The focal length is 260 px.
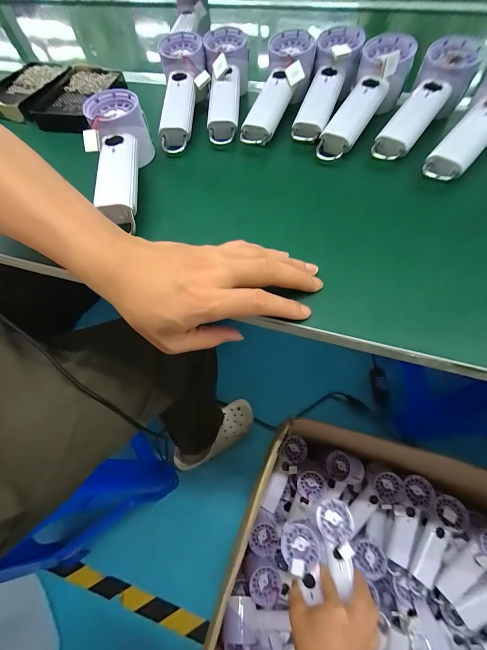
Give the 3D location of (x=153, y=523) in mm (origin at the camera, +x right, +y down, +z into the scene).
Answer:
(-269, 592, 783)

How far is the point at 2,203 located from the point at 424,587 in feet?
2.917

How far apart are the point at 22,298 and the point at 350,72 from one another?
72.2cm

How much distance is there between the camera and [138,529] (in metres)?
0.779

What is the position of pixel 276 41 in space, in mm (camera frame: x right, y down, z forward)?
(44, -377, 349)

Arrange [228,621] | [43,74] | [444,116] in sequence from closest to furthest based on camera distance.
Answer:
[444,116] → [43,74] → [228,621]

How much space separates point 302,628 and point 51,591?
0.750 metres

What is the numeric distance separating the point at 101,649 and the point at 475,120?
1.261m

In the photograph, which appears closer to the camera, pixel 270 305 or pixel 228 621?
pixel 270 305

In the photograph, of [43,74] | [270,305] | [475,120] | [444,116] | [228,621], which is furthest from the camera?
[228,621]

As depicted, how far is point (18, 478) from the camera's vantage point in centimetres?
32.8

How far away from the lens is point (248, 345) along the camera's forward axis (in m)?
0.917

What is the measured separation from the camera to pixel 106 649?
0.655m

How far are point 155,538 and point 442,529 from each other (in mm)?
739

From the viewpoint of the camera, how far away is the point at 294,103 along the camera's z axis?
36.2 centimetres

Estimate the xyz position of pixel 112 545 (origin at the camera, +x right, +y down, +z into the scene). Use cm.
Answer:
(-38.3, 64.1, 76.4)

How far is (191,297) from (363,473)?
648 millimetres

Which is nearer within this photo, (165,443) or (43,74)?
(43,74)

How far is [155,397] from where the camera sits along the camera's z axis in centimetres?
44.1

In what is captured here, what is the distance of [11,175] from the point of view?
0.209m

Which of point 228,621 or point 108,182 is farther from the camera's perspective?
point 228,621

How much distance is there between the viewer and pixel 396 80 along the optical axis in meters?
0.330

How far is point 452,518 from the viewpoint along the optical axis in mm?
546
